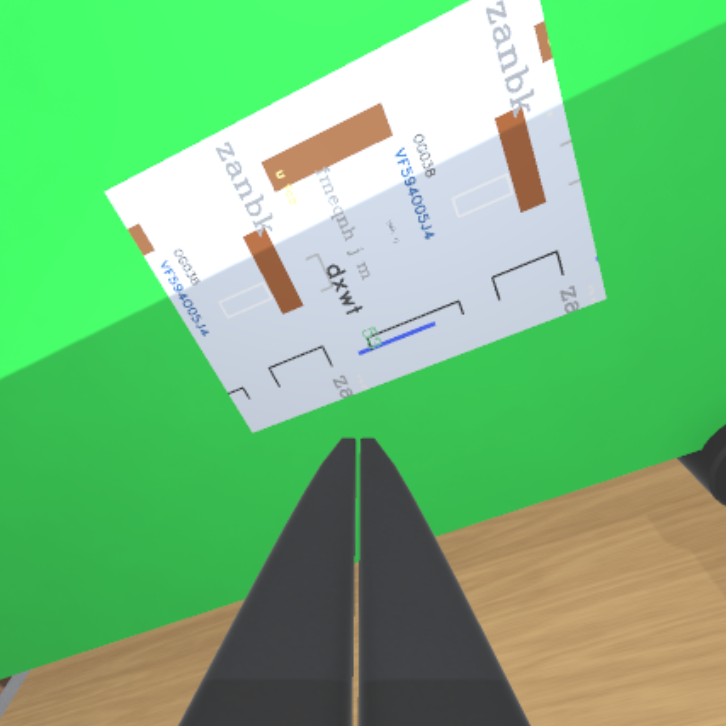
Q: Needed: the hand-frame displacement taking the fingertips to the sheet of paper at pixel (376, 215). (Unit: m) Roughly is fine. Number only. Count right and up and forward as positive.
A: [+0.01, +0.01, +0.27]
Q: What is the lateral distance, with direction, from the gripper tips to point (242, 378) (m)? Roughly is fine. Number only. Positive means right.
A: -0.09
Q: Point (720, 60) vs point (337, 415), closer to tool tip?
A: point (337, 415)
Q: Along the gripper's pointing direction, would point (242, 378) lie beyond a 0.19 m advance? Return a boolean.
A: True
